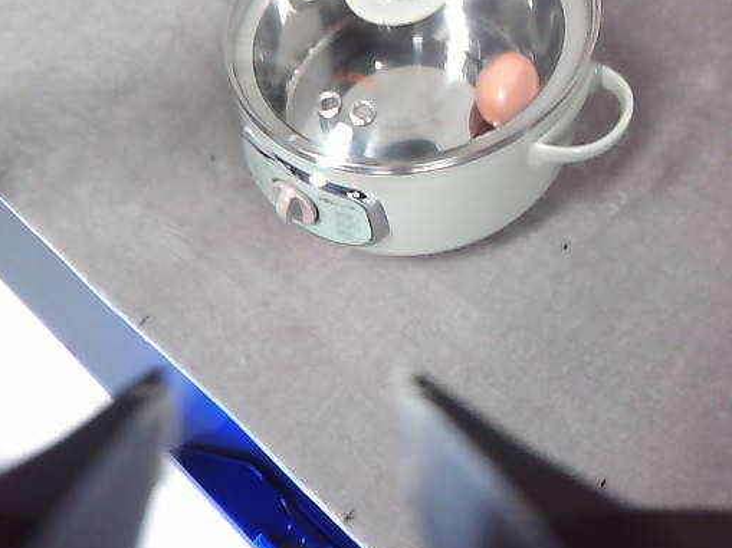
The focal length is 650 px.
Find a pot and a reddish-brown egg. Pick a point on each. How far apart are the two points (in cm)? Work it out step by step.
Pot: pixel (432, 223), depth ≈ 42.5 cm
Reddish-brown egg: pixel (508, 88), depth ≈ 45.2 cm
Offset across the image ≈ 11.2 cm
Depth offset = 45.2 - 42.5 = 2.7 cm
Total distance = sqrt(offset across the image^2 + depth offset^2) = sqrt(11.2^2 + 2.7^2) = 11.5 cm
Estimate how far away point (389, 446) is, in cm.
44.5
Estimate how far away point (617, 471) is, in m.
0.411
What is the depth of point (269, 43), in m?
0.483
